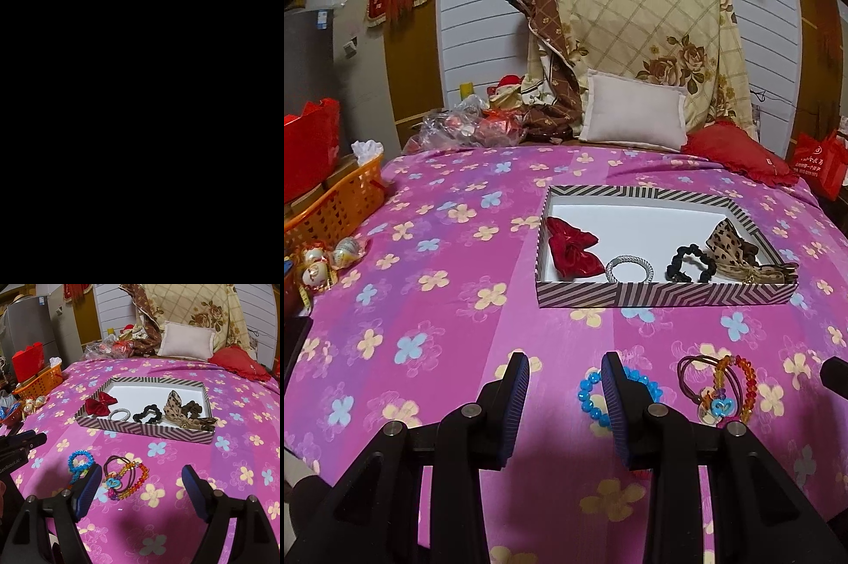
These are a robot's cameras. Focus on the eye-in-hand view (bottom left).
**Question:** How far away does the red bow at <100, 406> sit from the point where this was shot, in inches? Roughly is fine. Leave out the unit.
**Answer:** 14

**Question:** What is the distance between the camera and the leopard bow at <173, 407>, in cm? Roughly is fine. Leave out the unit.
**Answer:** 29

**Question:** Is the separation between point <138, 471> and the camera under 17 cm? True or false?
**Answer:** False

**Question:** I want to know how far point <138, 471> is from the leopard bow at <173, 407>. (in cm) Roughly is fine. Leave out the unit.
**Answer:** 16

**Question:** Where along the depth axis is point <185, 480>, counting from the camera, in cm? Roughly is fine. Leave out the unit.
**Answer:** 10

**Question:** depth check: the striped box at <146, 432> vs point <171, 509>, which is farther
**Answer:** striped box at <146, 432>

